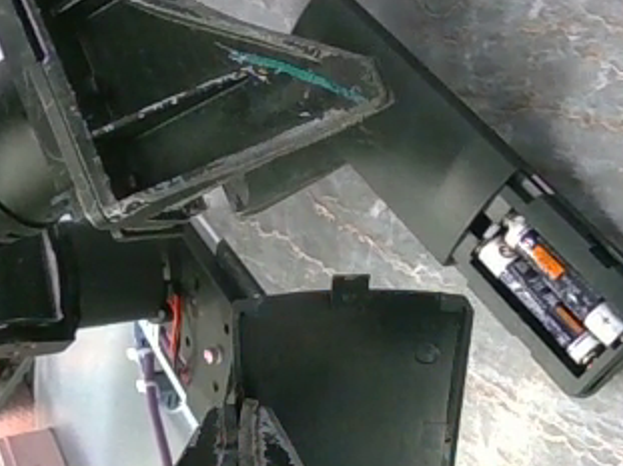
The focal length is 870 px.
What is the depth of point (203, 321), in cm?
46.8
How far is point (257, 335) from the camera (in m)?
0.139
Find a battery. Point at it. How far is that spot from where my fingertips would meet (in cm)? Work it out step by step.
Where the fingertips would meet: at (240, 422), depth ≈ 14.9 cm
Battery: at (519, 279), depth ≈ 24.7 cm
Ahead = object depth - fingertip depth = 24.7 - 14.9 = 9.8 cm
Right of the fingertips ≈ 7.9 cm
Down from the fingertips ≈ -2.9 cm
Total distance = √(ahead² + right² + down²) = √(9.8² + 7.9² + (-2.9)²) = 12.9 cm
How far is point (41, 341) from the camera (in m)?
0.449
